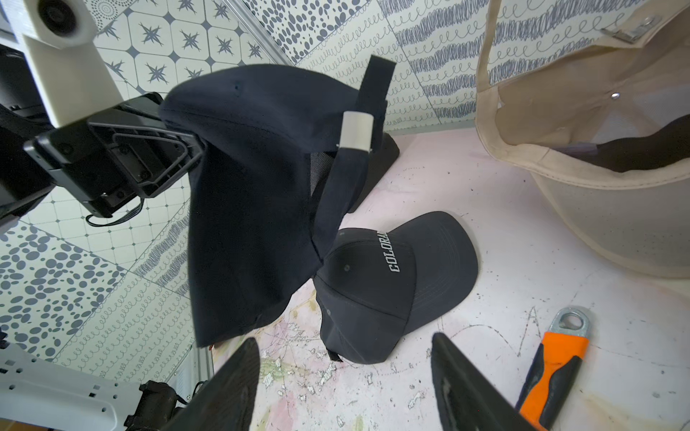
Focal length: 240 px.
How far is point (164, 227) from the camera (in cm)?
65.0
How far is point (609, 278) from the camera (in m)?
0.227
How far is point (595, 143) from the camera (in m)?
0.298
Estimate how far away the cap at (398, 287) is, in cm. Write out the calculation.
True size ≈ 21.0 cm
Opposite edges: (318, 303), (477, 273)
Size in pixels = sqrt((477 - 318)^2 + (303 - 273)^2) = 162 px
Distance from the camera = focal length * true size / size in pixels = 240 * 21.0 / 162 = 31.1 cm
